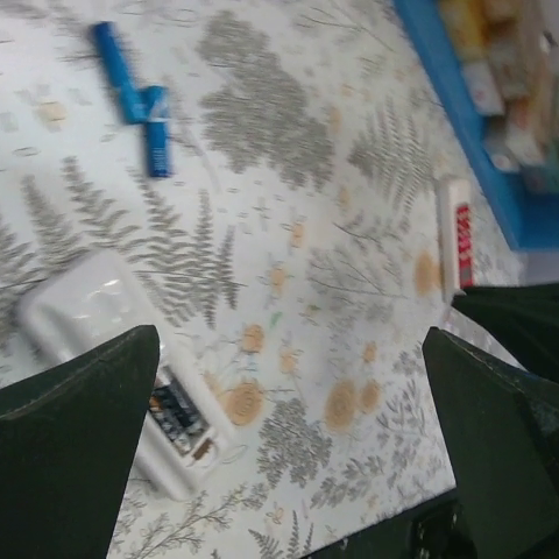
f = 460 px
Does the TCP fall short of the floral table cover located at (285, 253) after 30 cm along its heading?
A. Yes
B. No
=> B.
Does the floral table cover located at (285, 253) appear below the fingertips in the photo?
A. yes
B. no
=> B.
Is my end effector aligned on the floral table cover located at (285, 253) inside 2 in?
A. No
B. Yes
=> A.
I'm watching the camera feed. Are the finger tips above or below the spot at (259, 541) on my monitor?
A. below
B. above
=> B.
